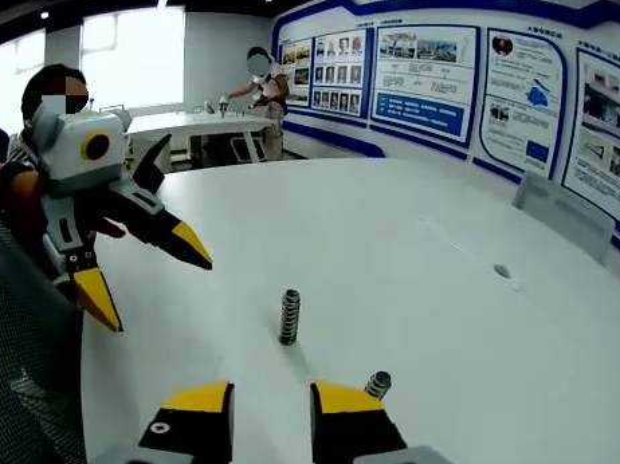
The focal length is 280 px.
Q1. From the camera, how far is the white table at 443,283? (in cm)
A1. Somewhere near 37 cm.

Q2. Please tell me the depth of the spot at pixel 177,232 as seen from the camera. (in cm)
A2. The camera is 21 cm from the spot at pixel 177,232.

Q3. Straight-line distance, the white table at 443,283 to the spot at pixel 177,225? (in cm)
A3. Approximately 35 cm.

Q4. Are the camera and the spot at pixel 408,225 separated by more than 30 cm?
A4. yes

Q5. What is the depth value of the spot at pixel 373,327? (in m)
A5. 0.28 m, roughly.

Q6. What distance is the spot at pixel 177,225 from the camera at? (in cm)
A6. Roughly 22 cm.

